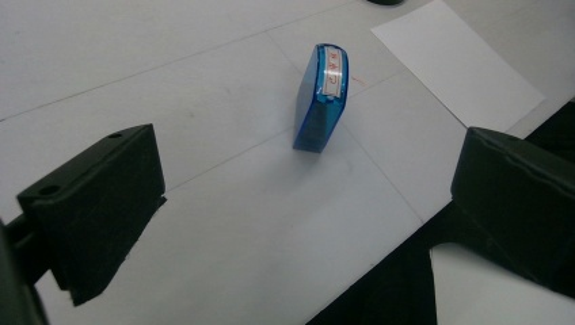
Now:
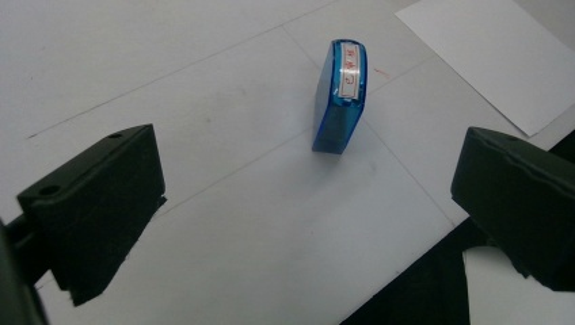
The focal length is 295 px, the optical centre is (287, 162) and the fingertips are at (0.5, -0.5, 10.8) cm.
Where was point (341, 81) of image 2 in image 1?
[324, 81]
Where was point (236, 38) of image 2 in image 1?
[221, 40]
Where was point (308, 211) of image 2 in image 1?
[288, 206]
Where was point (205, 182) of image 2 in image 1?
[187, 174]
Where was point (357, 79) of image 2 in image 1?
[339, 80]
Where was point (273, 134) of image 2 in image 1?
[255, 132]
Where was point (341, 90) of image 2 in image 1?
[324, 88]
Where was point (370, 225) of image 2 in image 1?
[347, 220]
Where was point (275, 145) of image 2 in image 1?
[258, 142]
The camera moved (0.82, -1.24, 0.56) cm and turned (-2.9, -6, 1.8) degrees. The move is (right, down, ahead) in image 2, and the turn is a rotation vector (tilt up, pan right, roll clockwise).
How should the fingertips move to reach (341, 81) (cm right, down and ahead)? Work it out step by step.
Same point in image 1: (324, 81)
Lens distortion: small
With the camera's turn undone = (324, 81) rotated by (2.9, 6, -1.8) degrees = (354, 61)
Disparity in y = 61 − 81 = -20 px
Pixels from centre = 61 − 162 = -101 px
Depth = (focal length × move down − pixels from centre × move ahead) / disparity = (295 × (-1.24) − (-101) × 0.56) / (-20) = (-365.8 − (-56.56)) / (-20) = -309.24 / (-20) = 15.5 cm
Right of the camera = (x − centre x) × depth / focal length = (341 − 287) × 15.5 / 295 = 2.8 cm
Down from the camera = (y − centre y) × depth / focal length = (81 − 162) × 15.5 / 295 = -4.3 cm
Offset = (right, down, depth) − fingertips = (2.8, -4.3, 15.5) − (0.5, -0.5, 10.8) = (2.3, -3.8, 4.7) cm
Between the fingers? no
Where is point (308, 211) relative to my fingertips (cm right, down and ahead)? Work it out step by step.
Same point in image 1: (288, 206)
Lens distortion: small
With the camera's turn undone = (288, 206) rotated by (2.9, 6, -1.8) degrees = (320, 191)
Disparity in y = 191 − 211 = -20 px
Pixels from centre = 191 − 162 = 29 px
Depth = (focal length × move down − pixels from centre × move ahead) / disparity = (295 × (-1.24) − 29 × 0.56) / (-20) = (-365.8 − 16.24) / (-20) = -382.04 / (-20) = 19.1 cm
Right of the camera = (x − centre x) × depth / focal length = (308 − 287) × 19.1 / 295 = 1.4 cm
Down from the camera = (y − centre y) × depth / focal length = (211 − 162) × 19.1 / 295 = 3.2 cm
Offset = (right, down, depth) − fingertips = (1.4, 3.2, 19.1) − (0.5, -0.5, 10.8) = (0.9, 3.7, 8.3) cm
Between the fingers? no
